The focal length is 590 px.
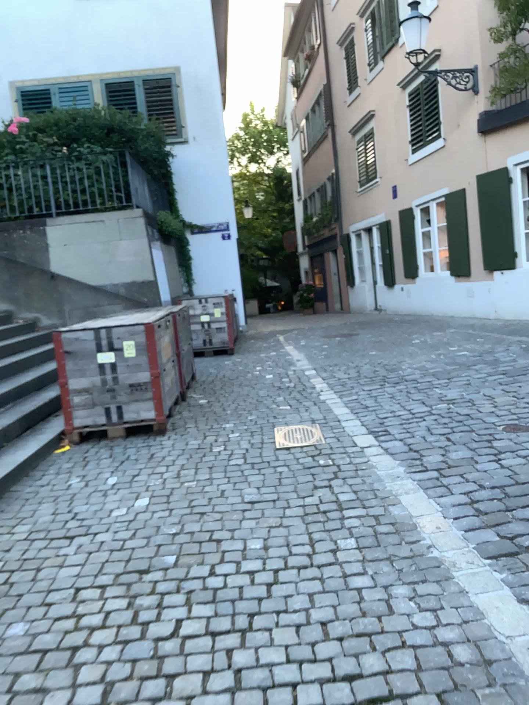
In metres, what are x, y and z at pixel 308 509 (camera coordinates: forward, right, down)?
(3.15, 0.24, 0.88)

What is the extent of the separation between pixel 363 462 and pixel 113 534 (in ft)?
5.26

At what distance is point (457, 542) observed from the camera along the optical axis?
2625 millimetres

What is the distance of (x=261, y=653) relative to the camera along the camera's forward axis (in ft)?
6.63

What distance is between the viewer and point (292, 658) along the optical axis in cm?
198

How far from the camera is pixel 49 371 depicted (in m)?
4.92

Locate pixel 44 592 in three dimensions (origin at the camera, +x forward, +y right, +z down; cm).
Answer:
(254, -94, 106)

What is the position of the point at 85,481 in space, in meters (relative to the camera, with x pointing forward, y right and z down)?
(3.87, -1.16, 0.90)

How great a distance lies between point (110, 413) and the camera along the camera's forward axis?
483 cm

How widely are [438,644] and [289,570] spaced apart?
75 centimetres

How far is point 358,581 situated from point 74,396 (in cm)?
314

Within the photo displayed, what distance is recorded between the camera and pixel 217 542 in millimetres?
2854

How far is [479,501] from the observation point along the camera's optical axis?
2.96 metres

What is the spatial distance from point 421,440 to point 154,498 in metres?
1.82

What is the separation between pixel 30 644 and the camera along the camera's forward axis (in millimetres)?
2188

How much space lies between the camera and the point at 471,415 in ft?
14.4

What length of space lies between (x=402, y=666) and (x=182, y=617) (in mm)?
845

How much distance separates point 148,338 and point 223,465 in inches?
55.3
